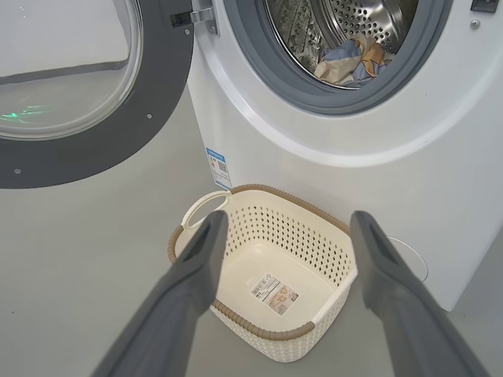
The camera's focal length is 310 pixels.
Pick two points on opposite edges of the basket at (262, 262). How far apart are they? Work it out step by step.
True size ≈ 22.7 cm
Edge pixels: (224, 322), (302, 200)
Size in the image = √((302 - 224)² + (322 - 200)²) = 145 px
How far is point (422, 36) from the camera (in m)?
0.308
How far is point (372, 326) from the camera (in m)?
0.474
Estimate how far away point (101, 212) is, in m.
0.732
